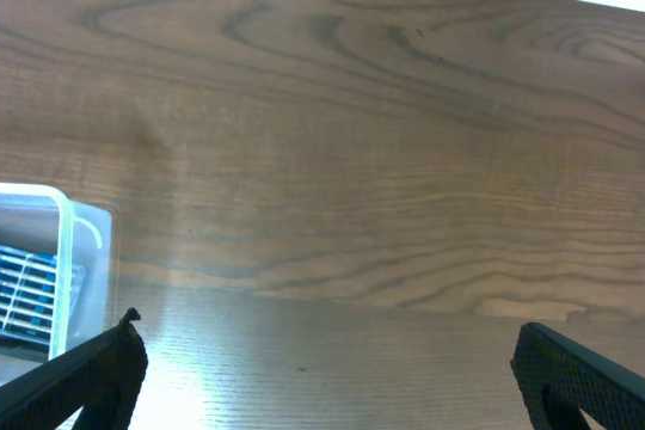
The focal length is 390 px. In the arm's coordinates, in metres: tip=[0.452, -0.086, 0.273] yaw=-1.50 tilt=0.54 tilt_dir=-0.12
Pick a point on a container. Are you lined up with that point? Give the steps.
Container: at (23, 215)
Spot straight below the gripper: (293, 279)
Gap right in the picture ≈ -0.248 m
Gap up in the picture ≈ 0.058 m
Picture right, in the arm's axes = (cos(yaw), sin(yaw)) = (cos(-1.50), sin(-1.50)) = (0.071, -0.997)
Picture up, in the arm's axes = (-sin(yaw), cos(yaw)) = (0.997, 0.071)
Move = gap right × picture right + gap up × picture up = -0.248 × (0.071, -0.997) + 0.058 × (0.997, 0.071) = (0.040, 0.251) m
New position = tip + move = (0.452, -0.086) + (0.040, 0.251) = (0.492, 0.165) m
Length of the move = √(0.040² + 0.251²) = 0.254 m
Lined up (within 0.02 m)? 0.254 ≥ 0.02, so no
